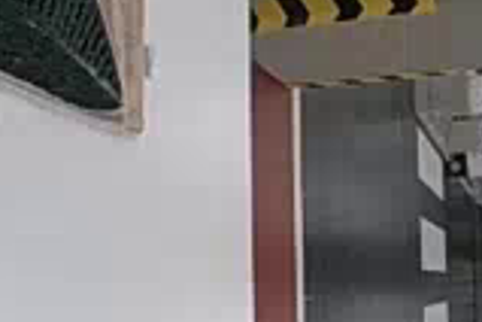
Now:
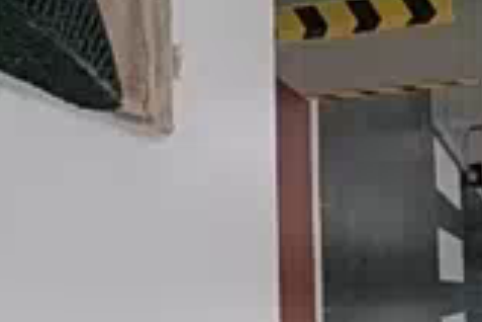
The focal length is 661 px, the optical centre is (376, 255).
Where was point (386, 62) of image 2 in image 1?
[367, 51]
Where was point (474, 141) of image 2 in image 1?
[457, 131]
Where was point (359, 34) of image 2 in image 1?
[340, 23]
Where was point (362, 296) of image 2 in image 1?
[343, 285]
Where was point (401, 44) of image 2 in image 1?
[383, 33]
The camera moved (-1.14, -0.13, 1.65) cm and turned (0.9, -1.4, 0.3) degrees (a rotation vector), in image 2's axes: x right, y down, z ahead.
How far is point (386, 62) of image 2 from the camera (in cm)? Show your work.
Match in image 1: (367, 51)
Lens distortion: small
With the camera's turn undone = (367, 51) rotated by (-0.9, 1.4, -0.3) degrees = (382, 62)
Disparity in x = 382 − 386 = -4 px, too small to triangulate
Depth by eye ≈ 263.8 cm
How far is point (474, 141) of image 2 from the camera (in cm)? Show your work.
Match in image 1: (457, 131)
Lens distortion: small
With the camera's turn undone = (457, 131) rotated by (-0.9, 1.4, -0.3) degrees = (473, 141)
Disparity in x = 473 − 474 = -1 px, too small to triangulate
Depth by eye ≈ 872.3 cm
